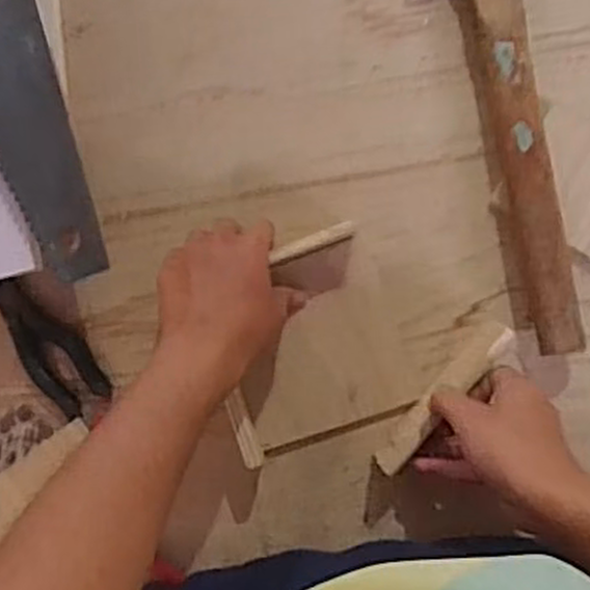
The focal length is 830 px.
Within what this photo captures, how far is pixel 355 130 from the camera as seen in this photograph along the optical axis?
642 millimetres

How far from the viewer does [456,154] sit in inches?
25.10

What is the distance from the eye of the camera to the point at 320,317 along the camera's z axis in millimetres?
633

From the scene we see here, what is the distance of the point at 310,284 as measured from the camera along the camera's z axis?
63.3 centimetres

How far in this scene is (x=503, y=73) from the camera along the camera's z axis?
61.0 cm

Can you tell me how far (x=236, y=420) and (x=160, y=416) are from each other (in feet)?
0.444

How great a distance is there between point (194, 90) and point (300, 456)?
0.295 m

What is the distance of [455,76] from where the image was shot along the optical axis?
640 mm

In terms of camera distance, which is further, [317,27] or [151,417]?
[317,27]

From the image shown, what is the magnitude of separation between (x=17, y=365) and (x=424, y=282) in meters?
0.323

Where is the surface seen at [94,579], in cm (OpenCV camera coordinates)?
(-9.7, 13.7, 38.9)

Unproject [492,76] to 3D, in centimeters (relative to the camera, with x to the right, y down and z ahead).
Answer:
(13.8, -15.5, 61.6)

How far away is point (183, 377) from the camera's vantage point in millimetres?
484

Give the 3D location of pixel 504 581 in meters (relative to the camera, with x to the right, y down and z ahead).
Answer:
(0.102, 0.142, 0.423)

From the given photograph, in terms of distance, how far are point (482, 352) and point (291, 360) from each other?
137mm

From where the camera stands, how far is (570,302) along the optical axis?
1.966 feet

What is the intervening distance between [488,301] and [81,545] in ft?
1.191

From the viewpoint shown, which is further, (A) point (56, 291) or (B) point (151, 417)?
(A) point (56, 291)

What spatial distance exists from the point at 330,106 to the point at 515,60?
0.437ft

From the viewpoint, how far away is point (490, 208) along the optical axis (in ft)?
2.090
